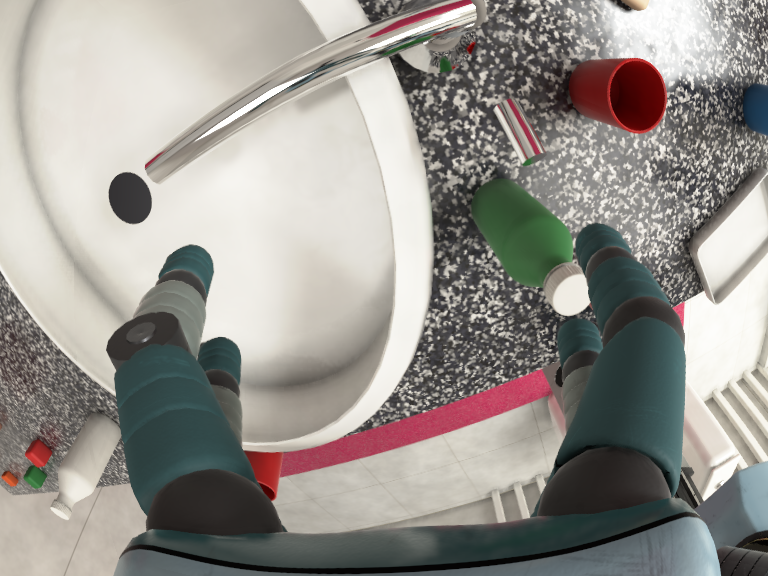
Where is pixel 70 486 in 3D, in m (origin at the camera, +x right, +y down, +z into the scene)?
(-0.486, 0.308, 0.420)

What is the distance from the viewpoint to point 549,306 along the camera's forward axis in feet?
1.476

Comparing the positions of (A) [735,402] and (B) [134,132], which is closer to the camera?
(B) [134,132]

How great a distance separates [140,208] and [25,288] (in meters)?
0.220

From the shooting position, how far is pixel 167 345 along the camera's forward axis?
6.8 centimetres

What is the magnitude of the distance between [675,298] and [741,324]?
192.2 cm

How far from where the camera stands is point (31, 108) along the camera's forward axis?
29.3 cm

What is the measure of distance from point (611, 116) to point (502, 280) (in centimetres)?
21.8

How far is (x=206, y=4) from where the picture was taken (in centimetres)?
27.1

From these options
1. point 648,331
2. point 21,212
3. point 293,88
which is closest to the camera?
point 648,331

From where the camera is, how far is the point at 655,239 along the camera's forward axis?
1.331ft

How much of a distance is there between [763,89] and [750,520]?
1.711 feet

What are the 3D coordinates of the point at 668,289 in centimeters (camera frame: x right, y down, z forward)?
(38.9, 0.2, 44.2)

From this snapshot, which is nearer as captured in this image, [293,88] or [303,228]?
[293,88]

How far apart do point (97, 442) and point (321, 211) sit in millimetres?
544

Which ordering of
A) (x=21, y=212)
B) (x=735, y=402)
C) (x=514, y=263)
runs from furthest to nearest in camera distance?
(x=735, y=402) > (x=21, y=212) > (x=514, y=263)

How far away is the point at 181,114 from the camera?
32.2 centimetres

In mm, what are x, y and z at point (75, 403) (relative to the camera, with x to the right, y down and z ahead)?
(-556, 208, 538)

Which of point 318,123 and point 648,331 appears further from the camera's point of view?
point 318,123

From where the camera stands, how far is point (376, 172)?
0.361m

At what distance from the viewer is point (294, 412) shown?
0.452m

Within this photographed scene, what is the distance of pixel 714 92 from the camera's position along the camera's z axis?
309mm

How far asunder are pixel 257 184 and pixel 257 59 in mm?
121
